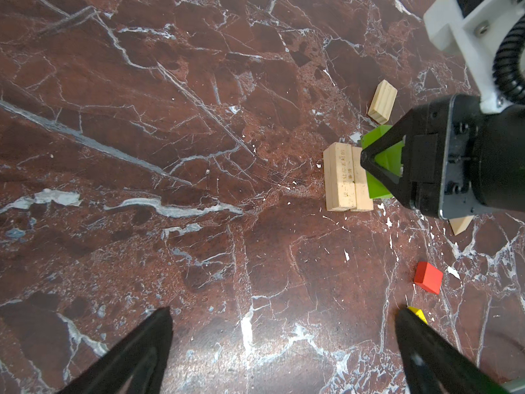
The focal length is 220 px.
Input: In a NumPy image array indexed as img[row, col] with row 0 at the top, is the row index of the red cube seen at <428, 278> smaller than that of the grooved tan block seen at <380, 111>?
Output: no
Input: On which side should I place a label so it stays clear of the red cube seen at <428, 278>, left or right?
Output: left
Input: Would the right arm have the shorter reach to the grooved tan block seen at <380, 111>, if arms stood at the photo's left and right edges?
Output: yes
Input: Scanning upward from the bottom edge of the image, which of the red cube seen at <428, 278> or the grooved tan block seen at <380, 111> do you hit first?
Output: the red cube
Input: Which side of the red cube seen at <428, 278> do I put my fingers on to slide it closer to the gripper, right or left, in the camera view?
Output: right
